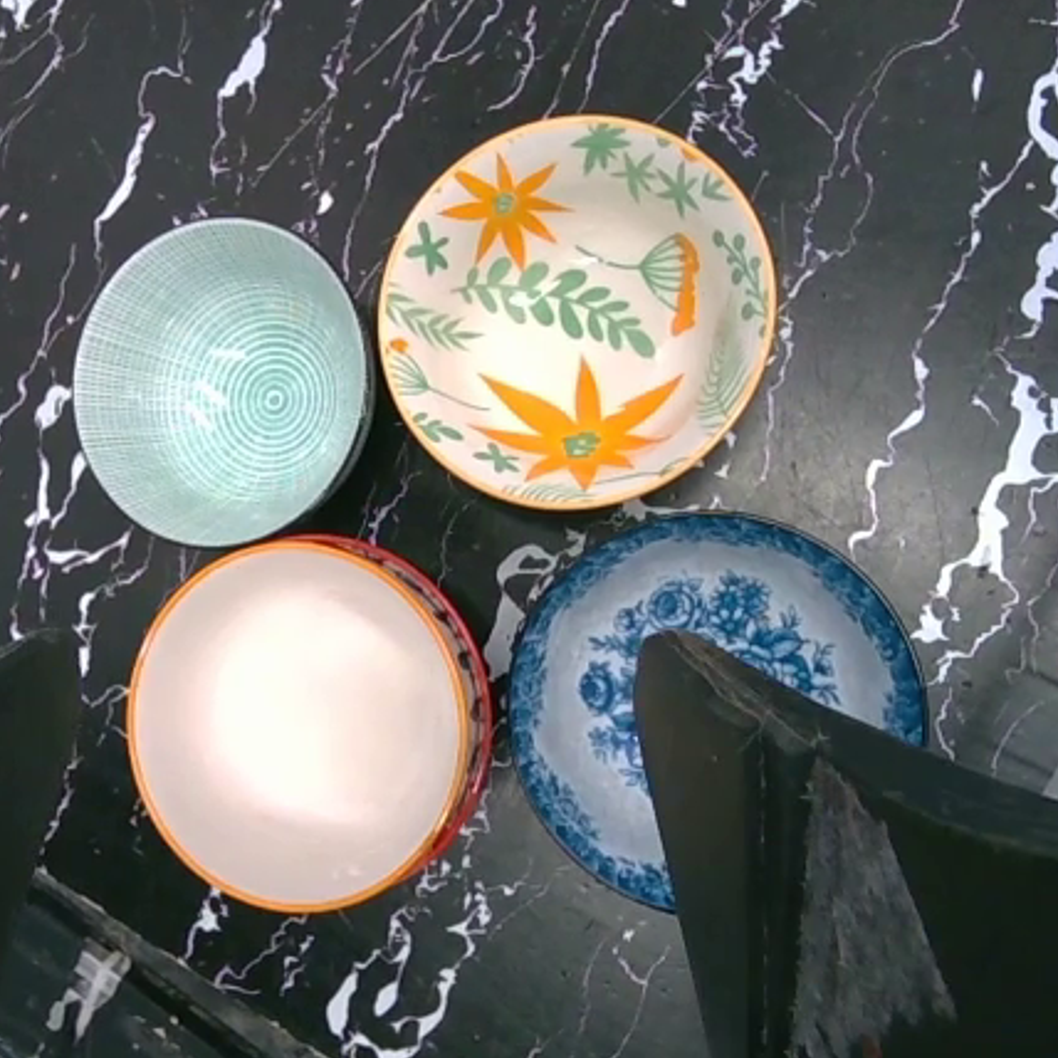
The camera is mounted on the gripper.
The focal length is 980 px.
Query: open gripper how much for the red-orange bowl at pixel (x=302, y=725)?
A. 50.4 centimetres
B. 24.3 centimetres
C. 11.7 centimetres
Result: C
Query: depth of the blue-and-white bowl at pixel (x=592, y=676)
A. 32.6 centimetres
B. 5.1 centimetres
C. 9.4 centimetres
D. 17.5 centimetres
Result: A
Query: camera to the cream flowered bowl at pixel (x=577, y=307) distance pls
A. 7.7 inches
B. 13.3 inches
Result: B
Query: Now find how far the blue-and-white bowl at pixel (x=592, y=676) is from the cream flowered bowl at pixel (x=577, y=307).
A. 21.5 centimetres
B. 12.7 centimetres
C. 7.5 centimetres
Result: B
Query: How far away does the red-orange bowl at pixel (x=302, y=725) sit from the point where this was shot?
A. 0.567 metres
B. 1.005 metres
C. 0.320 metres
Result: C
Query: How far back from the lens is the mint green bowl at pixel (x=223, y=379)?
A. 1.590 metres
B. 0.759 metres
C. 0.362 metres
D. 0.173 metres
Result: C
